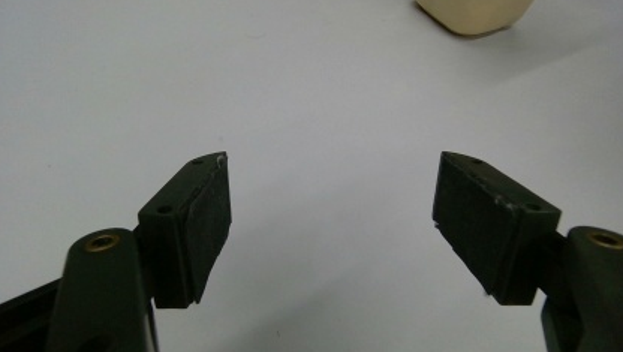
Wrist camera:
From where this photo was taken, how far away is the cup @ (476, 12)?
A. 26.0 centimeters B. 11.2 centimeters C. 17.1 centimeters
A
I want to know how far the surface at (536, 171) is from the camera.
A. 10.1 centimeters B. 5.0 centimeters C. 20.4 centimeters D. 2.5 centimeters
C
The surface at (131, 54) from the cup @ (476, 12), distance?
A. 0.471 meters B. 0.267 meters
B
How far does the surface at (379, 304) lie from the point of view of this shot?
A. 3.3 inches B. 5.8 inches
B
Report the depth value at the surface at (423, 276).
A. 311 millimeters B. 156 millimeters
B
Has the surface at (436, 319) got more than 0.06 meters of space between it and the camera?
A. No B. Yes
B
